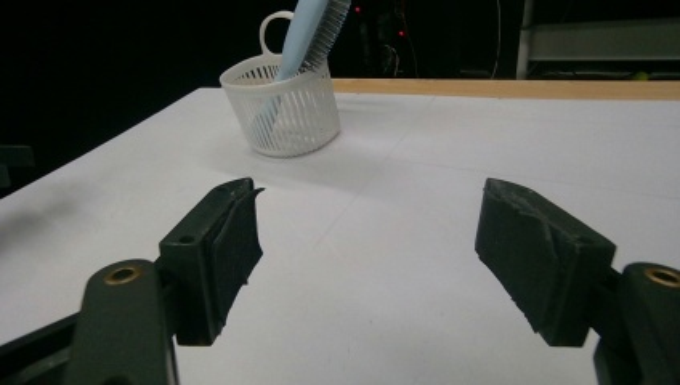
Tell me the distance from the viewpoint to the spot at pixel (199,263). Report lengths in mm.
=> 69 mm.
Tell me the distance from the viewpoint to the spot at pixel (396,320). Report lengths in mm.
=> 222 mm.
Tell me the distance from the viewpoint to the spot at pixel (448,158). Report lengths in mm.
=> 345 mm.
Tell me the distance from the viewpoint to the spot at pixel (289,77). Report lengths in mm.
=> 358 mm.
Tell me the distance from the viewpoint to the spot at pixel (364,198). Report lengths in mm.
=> 326 mm.
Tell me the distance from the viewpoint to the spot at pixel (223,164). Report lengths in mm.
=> 440 mm.
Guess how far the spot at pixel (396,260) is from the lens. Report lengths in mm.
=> 259 mm.
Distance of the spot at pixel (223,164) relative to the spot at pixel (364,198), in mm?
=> 209 mm.
